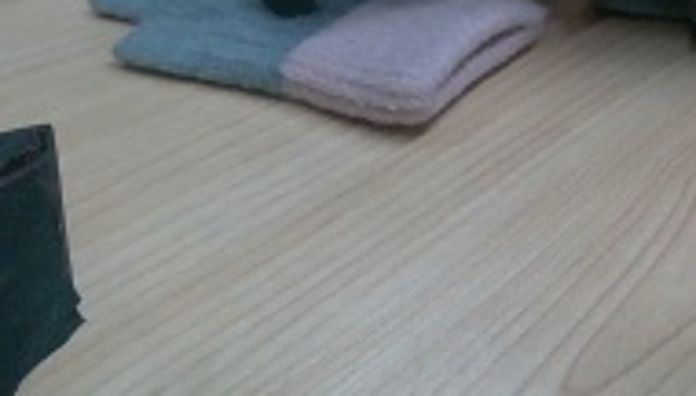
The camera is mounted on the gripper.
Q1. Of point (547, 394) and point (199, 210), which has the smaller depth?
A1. Point (547, 394).

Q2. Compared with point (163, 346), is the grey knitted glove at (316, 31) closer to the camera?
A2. No.

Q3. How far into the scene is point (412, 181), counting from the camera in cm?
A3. 21.5 cm.

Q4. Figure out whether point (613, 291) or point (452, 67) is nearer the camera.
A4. Point (613, 291).

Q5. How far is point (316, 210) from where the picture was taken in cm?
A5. 20.6 cm.

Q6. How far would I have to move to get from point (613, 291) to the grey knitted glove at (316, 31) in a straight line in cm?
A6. 13.5 cm.

